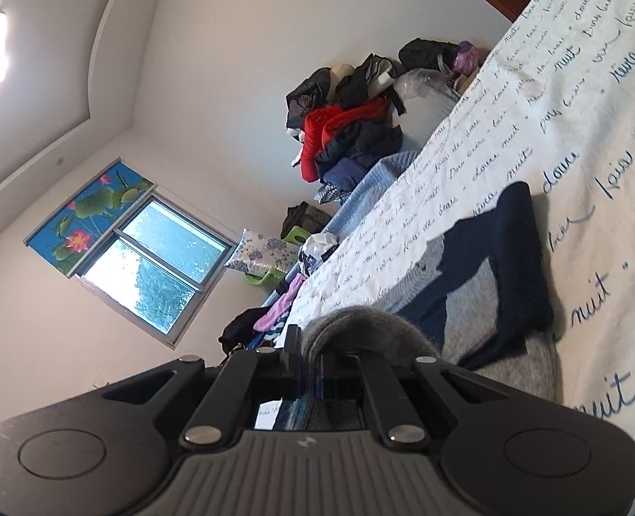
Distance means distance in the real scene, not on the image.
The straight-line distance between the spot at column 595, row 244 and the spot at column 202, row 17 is 10 feet.
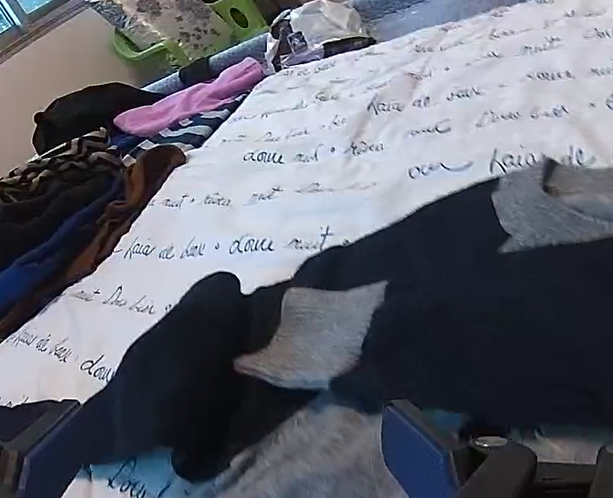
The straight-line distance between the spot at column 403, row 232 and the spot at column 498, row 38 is 1 foot.
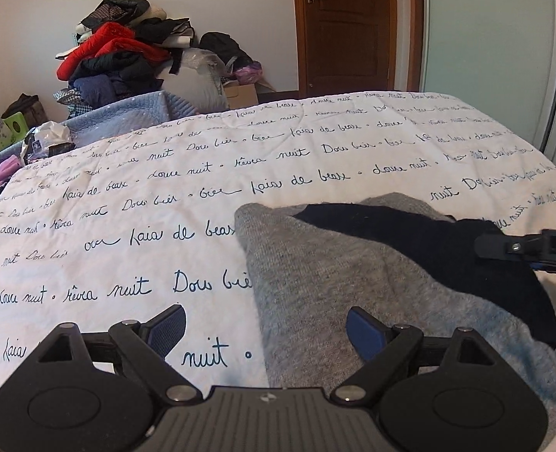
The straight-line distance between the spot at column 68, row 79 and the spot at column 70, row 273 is 6 feet.
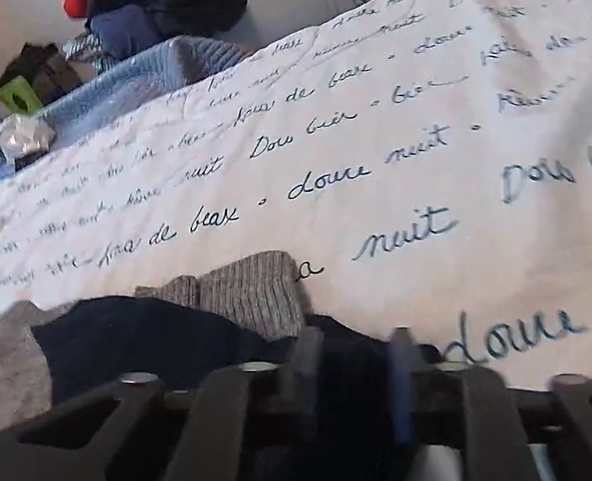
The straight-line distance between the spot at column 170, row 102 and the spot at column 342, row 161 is 1 foot.
